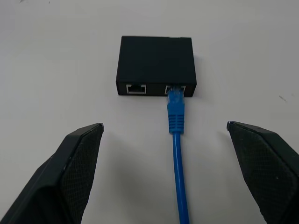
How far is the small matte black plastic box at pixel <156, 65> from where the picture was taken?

13.3 cm

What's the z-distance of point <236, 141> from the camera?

9.2 cm

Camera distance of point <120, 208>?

10.1 cm

